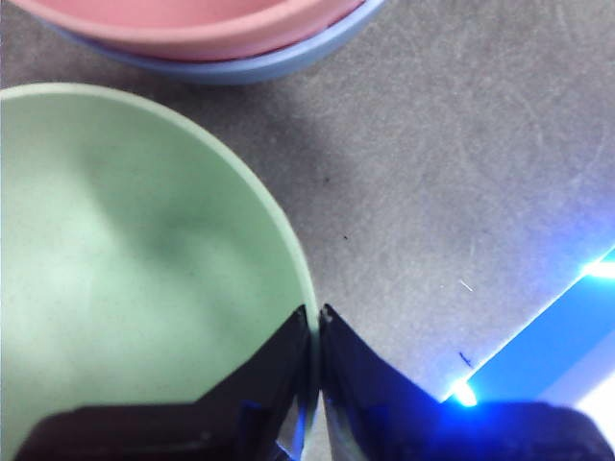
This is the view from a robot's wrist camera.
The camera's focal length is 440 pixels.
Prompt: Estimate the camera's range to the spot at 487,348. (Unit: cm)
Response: 19.8cm

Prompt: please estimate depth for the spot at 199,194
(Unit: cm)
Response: 15.2cm

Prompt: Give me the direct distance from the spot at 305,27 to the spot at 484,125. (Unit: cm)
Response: 11.2cm

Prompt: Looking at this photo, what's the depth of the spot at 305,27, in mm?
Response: 117mm

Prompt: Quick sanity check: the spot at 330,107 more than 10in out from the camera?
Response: No

